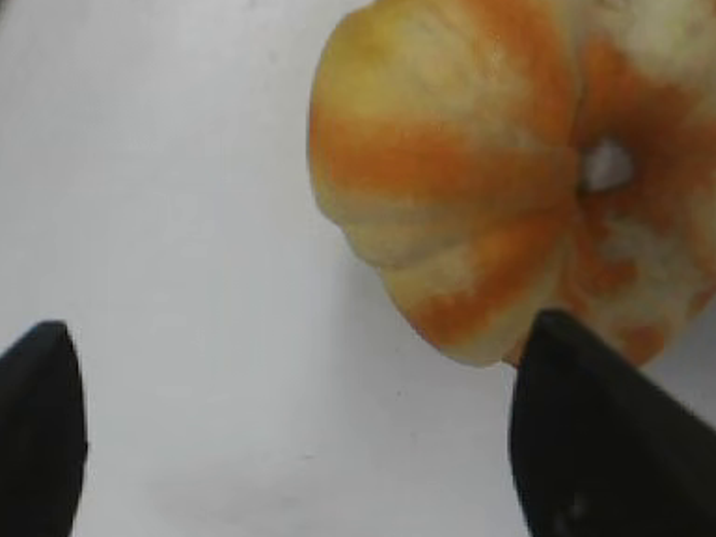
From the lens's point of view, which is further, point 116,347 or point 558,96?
point 116,347

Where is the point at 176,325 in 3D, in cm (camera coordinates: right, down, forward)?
(-4.5, 1.4, 22.7)

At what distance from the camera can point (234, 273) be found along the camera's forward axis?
22.1cm

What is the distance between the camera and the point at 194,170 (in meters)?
0.214

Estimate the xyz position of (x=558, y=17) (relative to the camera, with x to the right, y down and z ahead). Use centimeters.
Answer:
(3.5, -4.4, 16.0)

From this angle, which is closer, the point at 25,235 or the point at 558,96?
the point at 558,96

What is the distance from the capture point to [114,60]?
0.208 metres

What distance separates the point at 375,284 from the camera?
21.8 cm

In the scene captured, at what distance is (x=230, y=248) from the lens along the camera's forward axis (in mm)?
219

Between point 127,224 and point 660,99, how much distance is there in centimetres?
12.4

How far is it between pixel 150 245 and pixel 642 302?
0.113 metres

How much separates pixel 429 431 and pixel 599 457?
13.6 centimetres

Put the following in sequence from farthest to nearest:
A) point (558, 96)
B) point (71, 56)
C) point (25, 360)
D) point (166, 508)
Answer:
1. point (166, 508)
2. point (71, 56)
3. point (558, 96)
4. point (25, 360)

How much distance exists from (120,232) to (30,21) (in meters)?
0.054

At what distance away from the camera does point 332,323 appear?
0.729ft

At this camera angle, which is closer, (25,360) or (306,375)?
(25,360)

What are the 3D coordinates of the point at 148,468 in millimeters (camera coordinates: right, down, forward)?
(-55, 52, 242)

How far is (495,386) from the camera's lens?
0.223 m

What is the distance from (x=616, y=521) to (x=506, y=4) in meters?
0.098

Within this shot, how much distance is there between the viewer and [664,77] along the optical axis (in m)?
0.164

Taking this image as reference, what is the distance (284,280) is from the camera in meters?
0.220

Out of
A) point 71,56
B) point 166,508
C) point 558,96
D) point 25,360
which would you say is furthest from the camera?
point 166,508
